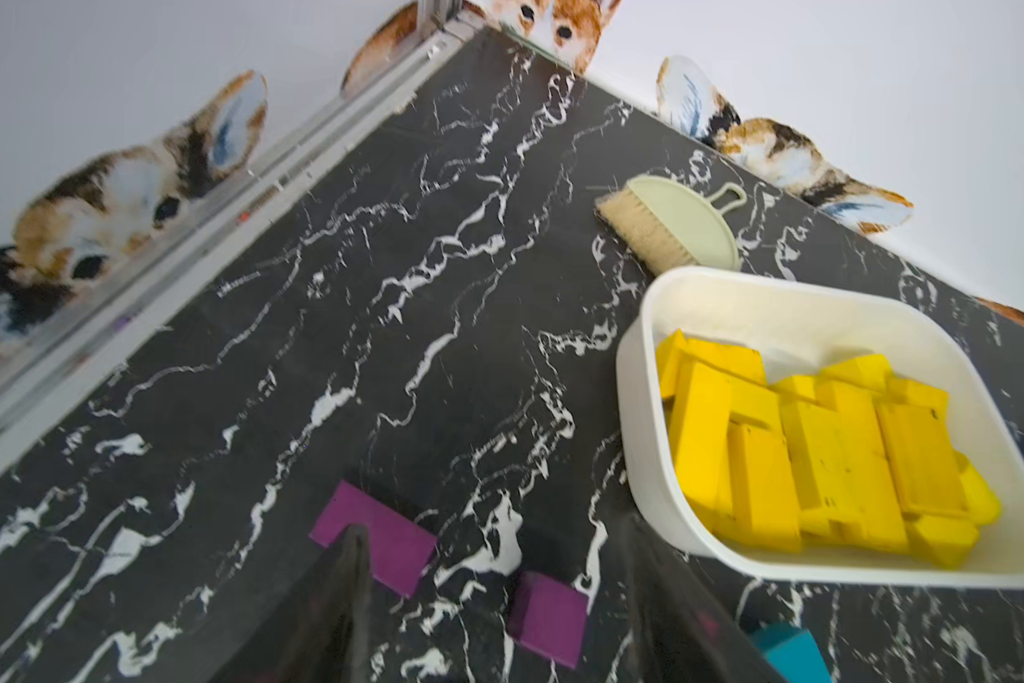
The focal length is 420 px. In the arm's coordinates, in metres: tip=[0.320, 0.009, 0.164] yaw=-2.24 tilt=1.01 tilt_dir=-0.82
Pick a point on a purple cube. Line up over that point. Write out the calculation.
Purple cube: at (546, 617)
Where the gripper would land: (435, 559)
Offset right in the image ≈ 0.051 m
Offset up in the image ≈ -0.023 m
Image right, in the arm's axes = (cos(yaw), sin(yaw)) = (cos(-2.24), sin(-2.24)) = (-0.620, -0.784)
Image up, in the arm's axes = (-sin(yaw), cos(yaw)) = (0.784, -0.620)
Move = offset right × image right + offset up × image up = 0.051 × (-0.620, -0.784) + (-0.023) × (0.784, -0.620) = (-0.050, -0.026) m
Target = tip + move = (0.320, 0.009) + (-0.050, -0.026) = (0.270, -0.017) m
Distance to move = √((-0.050)² + (-0.026)²) = 0.056 m
Lined up before moving (within 0.02 m)? 0.056 ≥ 0.02, so no
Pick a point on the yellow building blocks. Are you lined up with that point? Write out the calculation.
Yellow building blocks: at (820, 456)
Where the gripper would land: (435, 559)
Offset right in the image ≈ 0.219 m
Offset up in the image ≈ 0.049 m
Image right, in the arm's axes = (cos(yaw), sin(yaw)) = (cos(-2.24), sin(-2.24)) = (-0.620, -0.784)
Image up, in the arm's axes = (-sin(yaw), cos(yaw)) = (0.784, -0.620)
Move = offset right × image right + offset up × image up = 0.219 × (-0.620, -0.784) + 0.049 × (0.784, -0.620) = (-0.097, -0.202) m
Target = tip + move = (0.320, 0.009) + (-0.097, -0.202) = (0.223, -0.193) m
Distance to move = √((-0.097)² + (-0.202)²) = 0.224 m
Lined up (within 0.02 m)? 0.224 ≥ 0.02, so no
